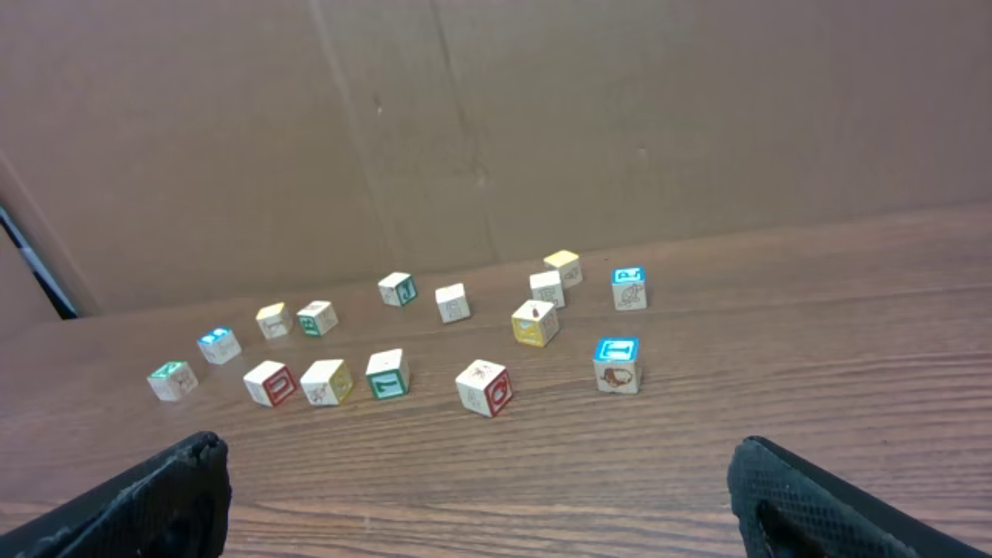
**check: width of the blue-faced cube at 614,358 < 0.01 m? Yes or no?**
No

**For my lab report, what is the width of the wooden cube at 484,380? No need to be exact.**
0.04 m

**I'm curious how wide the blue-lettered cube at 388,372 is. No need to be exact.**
0.03 m

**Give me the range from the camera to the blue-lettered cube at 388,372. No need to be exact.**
0.43 m

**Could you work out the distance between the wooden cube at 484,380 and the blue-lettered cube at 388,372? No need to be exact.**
0.10 m

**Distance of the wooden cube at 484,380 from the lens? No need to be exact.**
0.39 m

